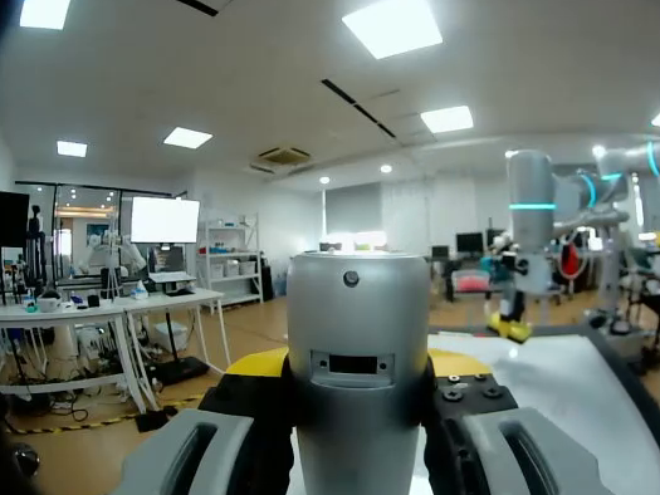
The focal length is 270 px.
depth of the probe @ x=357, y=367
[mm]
Somewhere near 77 millimeters.
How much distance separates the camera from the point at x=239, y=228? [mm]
Somewhere near 4895 millimeters.
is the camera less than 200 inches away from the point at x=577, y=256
Yes.
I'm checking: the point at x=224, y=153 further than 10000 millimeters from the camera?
No.
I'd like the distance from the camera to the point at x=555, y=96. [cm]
Its depth is about 180.7 centimeters.
